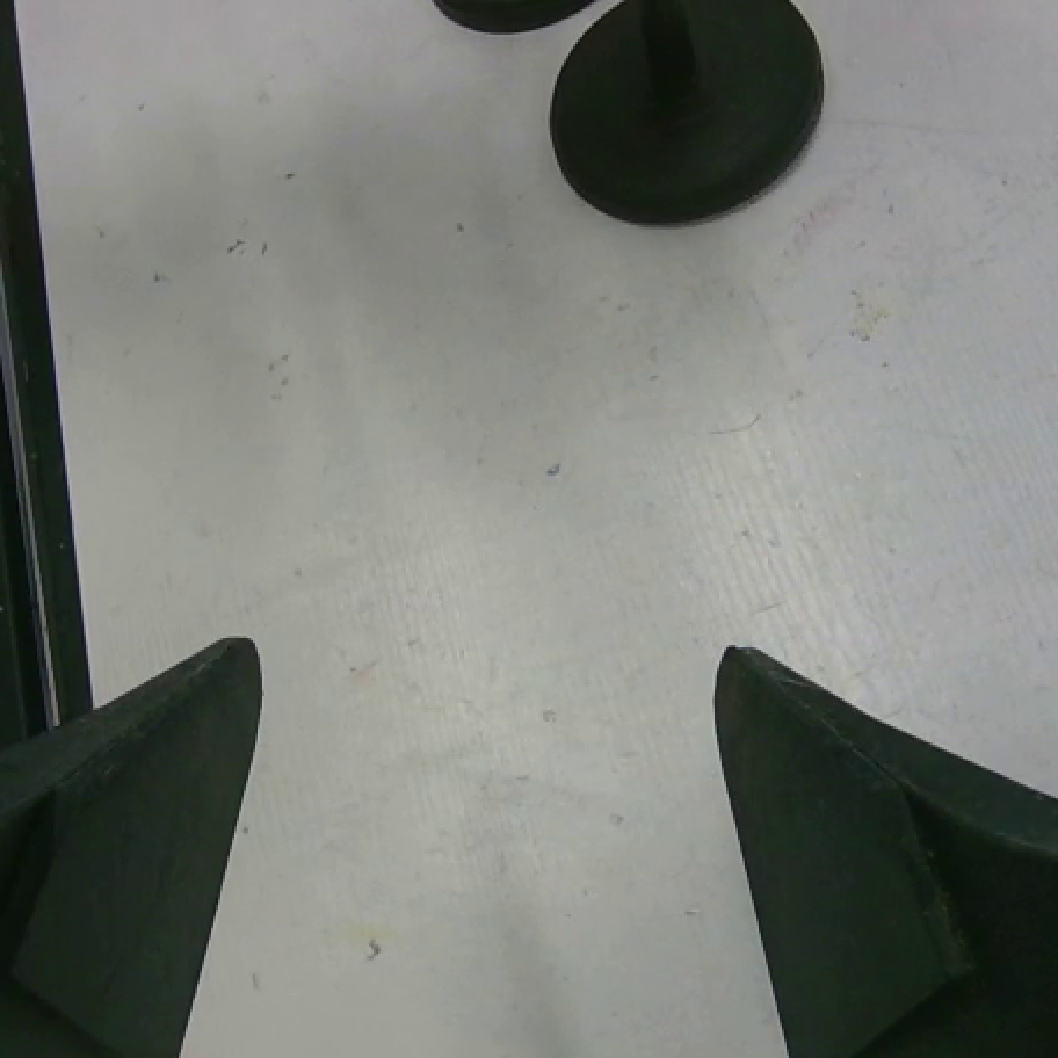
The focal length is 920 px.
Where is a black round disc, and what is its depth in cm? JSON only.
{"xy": [650, 161], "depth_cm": 36.2}
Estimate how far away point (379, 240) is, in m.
0.407
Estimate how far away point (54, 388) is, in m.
0.447
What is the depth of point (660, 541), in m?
0.336
